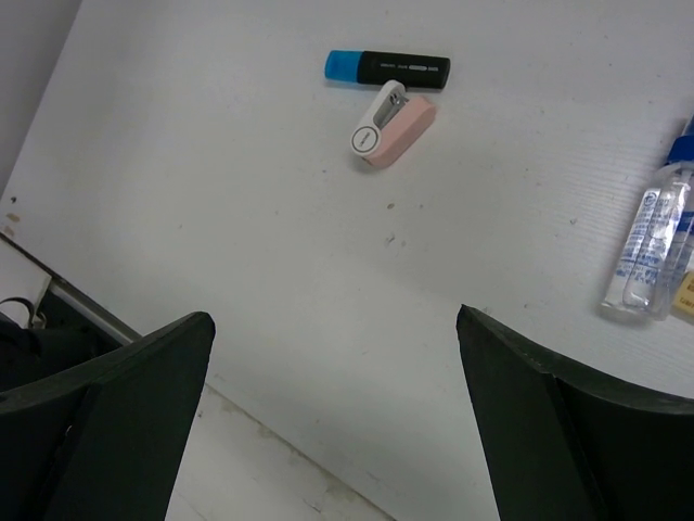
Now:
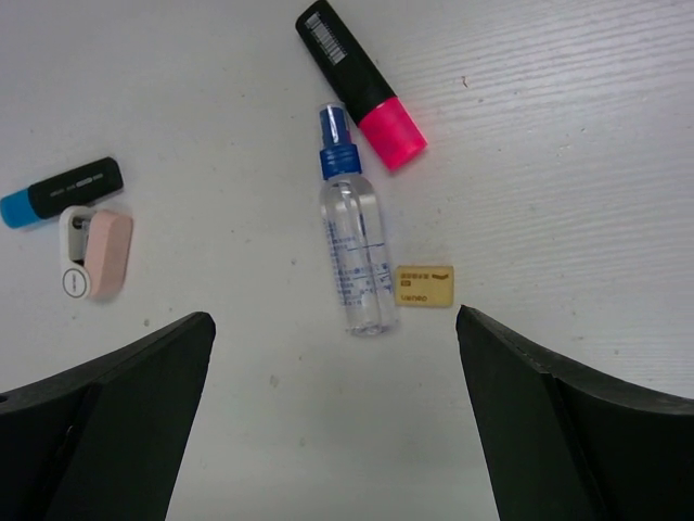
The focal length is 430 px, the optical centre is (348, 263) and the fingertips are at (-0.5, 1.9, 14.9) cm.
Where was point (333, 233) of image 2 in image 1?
[650, 213]
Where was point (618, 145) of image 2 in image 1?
out of view
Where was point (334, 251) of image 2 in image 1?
[641, 228]
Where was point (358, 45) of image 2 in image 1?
out of view
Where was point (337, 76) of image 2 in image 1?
out of view
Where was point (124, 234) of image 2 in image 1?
[424, 125]
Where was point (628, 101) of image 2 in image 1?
out of view
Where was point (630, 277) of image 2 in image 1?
out of view
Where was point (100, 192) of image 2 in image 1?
[418, 83]
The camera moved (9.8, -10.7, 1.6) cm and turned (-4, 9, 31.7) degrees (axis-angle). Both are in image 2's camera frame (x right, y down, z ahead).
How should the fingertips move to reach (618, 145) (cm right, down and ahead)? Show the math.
In image 1: out of view, so can't triangulate
Estimated depth ≈ 21.9 cm
Right of the camera ≈ 13.9 cm
Down from the camera ≈ -6.1 cm
Offset = (right, down, depth) − fingertips = (13.9, -6.1, 21.9) − (-0.5, 1.9, 14.9) = (14.4, -8.0, 7.0) cm
Would the fingertips close on that exact spot? no
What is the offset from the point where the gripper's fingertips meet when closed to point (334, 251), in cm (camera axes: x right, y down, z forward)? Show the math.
In image 1: (641, 228)
Lens distortion: small
Corrected for the turn = (641, 228) rotated by (4, -9, -31.7) degrees = (494, 80)
Parallax in y = 80 − 251 = -171 px
Pixels from centre = 80 − 263 = -183 px
Depth = (focal length × move down − pixels from centre × move ahead) ÷ parallax = (430 × (-10.7) − (-183) × 1.6) ÷ (-171) = (-4601 − (-292.8)) ÷ (-171) = -4308.2 ÷ (-171) = 25.2 cm
Right of the camera = (x − centre x) × depth ÷ focal length = (334 − 348) × 25.2 ÷ 430 = -0.8 cm
Down from the camera = (y − centre y) × depth ÷ focal length = (251 − 263) × 25.2 ÷ 430 = -0.7 cm
Offset = (right, down, depth) − fingertips = (-0.8, -0.7, 25.2) − (-0.5, 1.9, 14.9) = (-0.3, -2.6, 10.3) cm
Would the fingertips close on that exact spot? no
